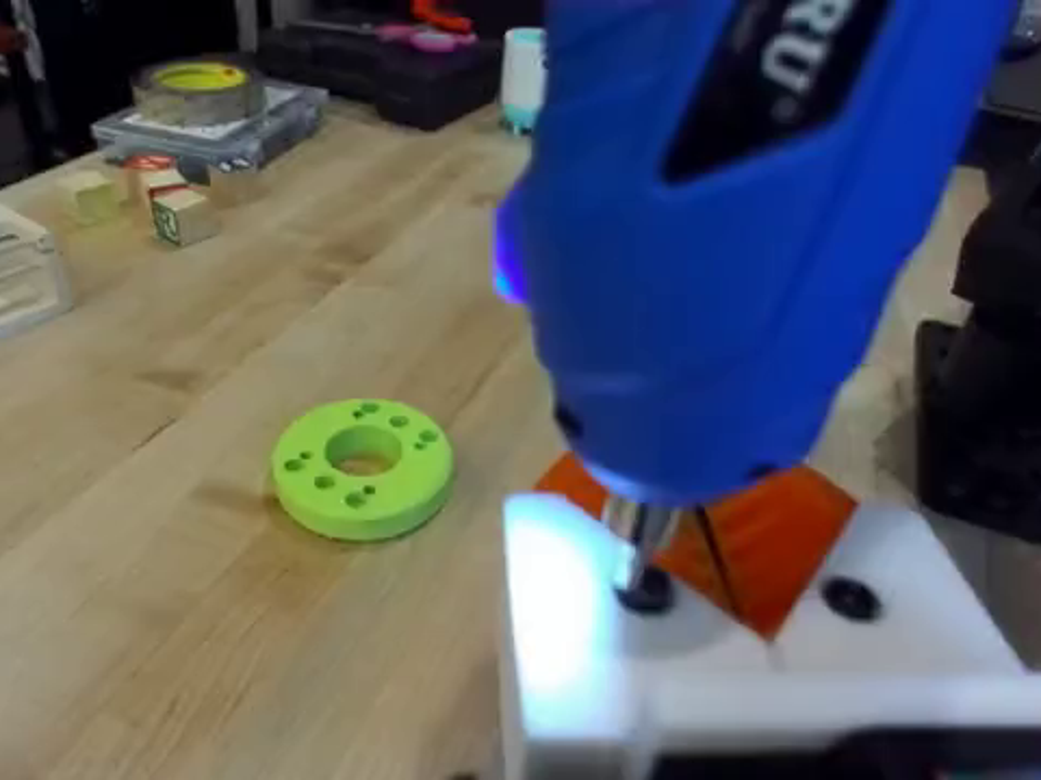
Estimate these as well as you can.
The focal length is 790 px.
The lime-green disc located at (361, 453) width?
Roughly 3.4 inches.
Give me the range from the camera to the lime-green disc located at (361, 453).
About 16.2 inches from the camera.
